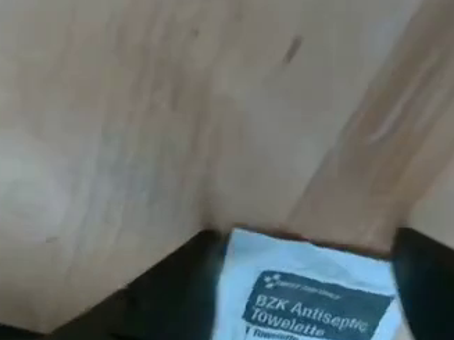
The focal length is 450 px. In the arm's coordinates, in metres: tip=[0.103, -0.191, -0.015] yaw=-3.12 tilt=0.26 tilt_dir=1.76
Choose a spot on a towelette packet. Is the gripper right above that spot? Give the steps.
Towelette packet: pixel (228, 314)
Going straight down, the gripper lands at: (302, 244)
Gap right in the picture ≈ -0.019 m
Gap up in the picture ≈ -0.017 m
Picture right, in the arm's axes = (cos(yaw), sin(yaw)) = (cos(-3.12), sin(-3.12)) = (-1.000, -0.022)
Picture up, in the arm's axes = (-sin(yaw), cos(yaw)) = (0.022, -1.000)
Move = gap right × picture right + gap up × picture up = -0.019 × (-1.000, -0.022) + (-0.017) × (0.022, -1.000) = (0.019, 0.017) m
New position = tip + move = (0.103, -0.191) + (0.019, 0.017) = (0.122, -0.174) m
Distance to move = √(0.019² + 0.017²) = 0.025 m
Lined up (within 0.02 m)? 0.025 ≥ 0.02, so no
